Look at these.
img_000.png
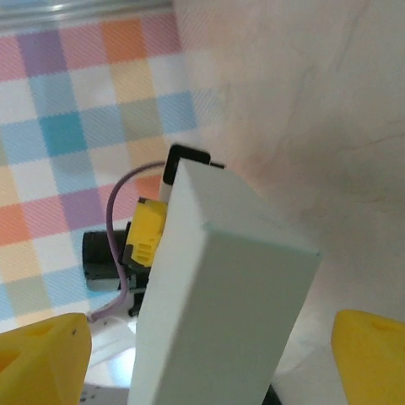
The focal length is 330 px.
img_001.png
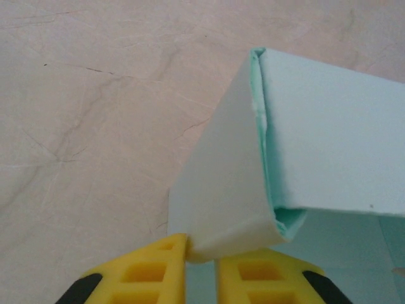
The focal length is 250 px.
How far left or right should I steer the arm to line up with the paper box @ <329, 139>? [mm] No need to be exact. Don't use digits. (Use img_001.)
Right twenty-nine millimetres.

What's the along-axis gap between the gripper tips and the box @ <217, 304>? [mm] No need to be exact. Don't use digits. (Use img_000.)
Fourteen millimetres.

